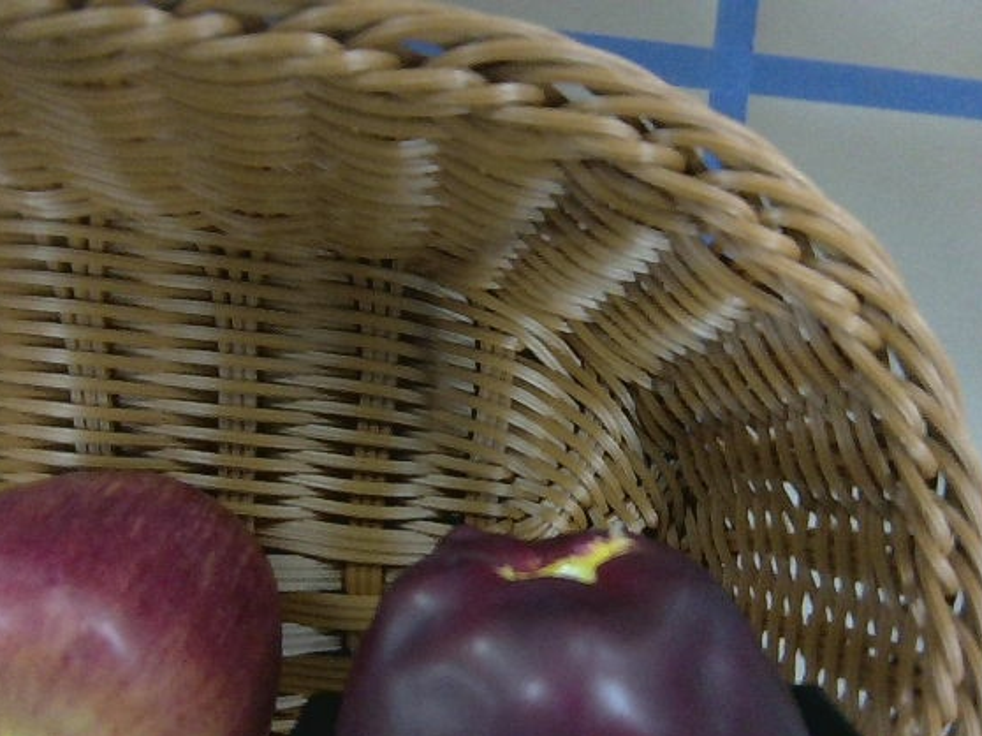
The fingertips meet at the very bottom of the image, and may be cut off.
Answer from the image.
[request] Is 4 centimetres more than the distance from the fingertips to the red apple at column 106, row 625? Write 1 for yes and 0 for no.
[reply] 0
